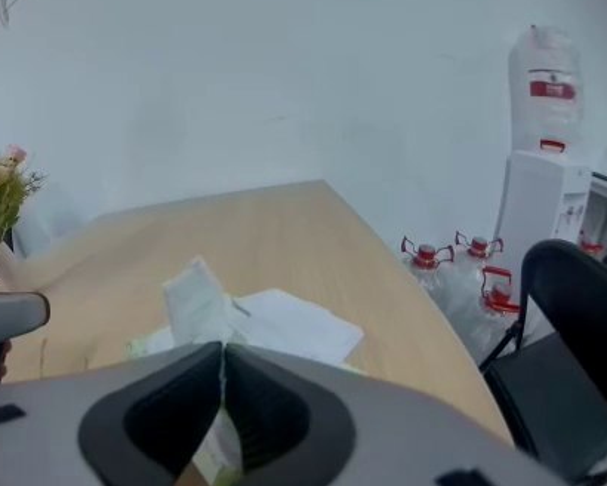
Q1. Please verify whether the lens is less than 1000 millimeters from the surface at (x=154, y=181).
A1. yes

Q2. Identify the one closer to the camera: the surface at (x=176, y=221) or the surface at (x=126, y=166).
A2. Comparing the surface at (x=176, y=221) with the surface at (x=126, y=166), the nearer to the camera is the surface at (x=176, y=221).

Q3. Is the surface at (x=122, y=357) farther from the camera than the surface at (x=43, y=209), or is it the other way around?
A3. Comparing the surface at (x=43, y=209) and the surface at (x=122, y=357), the more distant object is the surface at (x=43, y=209).

Q4. How far back from the lens is the surface at (x=184, y=178) (millimetres)?
A4. The distance from the camera to the surface at (x=184, y=178) is 736 millimeters.

Q5. What distance is the surface at (x=159, y=140) from the camera at (millimetres)?
A5. Along the camera's viewing axis, the surface at (x=159, y=140) is 659 millimeters out.

Q6. Measure the straight-line distance from the surface at (x=159, y=140) to the surface at (x=176, y=221). Report lengths in millimetres.
A6. The surface at (x=159, y=140) and the surface at (x=176, y=221) are 399 millimeters apart.

